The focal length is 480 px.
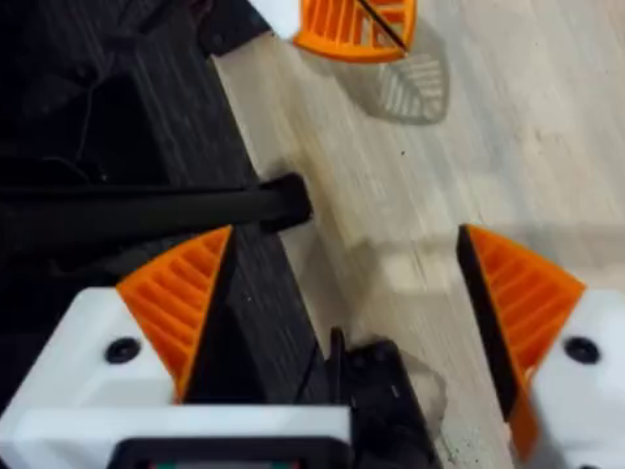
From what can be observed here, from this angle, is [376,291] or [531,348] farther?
[376,291]

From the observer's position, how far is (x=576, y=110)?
35.4 cm

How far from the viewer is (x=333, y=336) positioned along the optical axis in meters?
0.426

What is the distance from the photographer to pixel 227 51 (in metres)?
0.440

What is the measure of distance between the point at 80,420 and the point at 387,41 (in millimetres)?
223

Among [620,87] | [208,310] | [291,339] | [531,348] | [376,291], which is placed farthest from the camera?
[291,339]

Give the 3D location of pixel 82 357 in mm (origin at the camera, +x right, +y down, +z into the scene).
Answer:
(-68, 36, 145)

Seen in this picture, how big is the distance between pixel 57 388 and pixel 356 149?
321 millimetres

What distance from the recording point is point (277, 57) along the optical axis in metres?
0.430

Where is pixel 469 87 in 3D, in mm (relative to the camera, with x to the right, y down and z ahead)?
(127, -119, 379)

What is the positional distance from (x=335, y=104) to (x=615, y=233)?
24.9 centimetres

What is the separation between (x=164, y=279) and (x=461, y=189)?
28.3cm

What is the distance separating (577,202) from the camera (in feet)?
1.183

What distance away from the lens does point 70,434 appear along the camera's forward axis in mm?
122

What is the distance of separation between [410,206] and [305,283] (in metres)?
0.121

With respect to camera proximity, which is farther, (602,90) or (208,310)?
(602,90)

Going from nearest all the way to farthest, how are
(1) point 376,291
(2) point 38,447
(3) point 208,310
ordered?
1. (2) point 38,447
2. (3) point 208,310
3. (1) point 376,291

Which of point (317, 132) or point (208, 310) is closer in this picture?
point (208, 310)

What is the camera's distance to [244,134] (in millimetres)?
449

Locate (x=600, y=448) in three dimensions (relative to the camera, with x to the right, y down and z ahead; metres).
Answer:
(0.048, 0.036, 0.077)

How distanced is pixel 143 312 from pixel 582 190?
335 mm

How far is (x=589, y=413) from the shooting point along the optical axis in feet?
0.260

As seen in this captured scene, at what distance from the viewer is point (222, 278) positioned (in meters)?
0.183
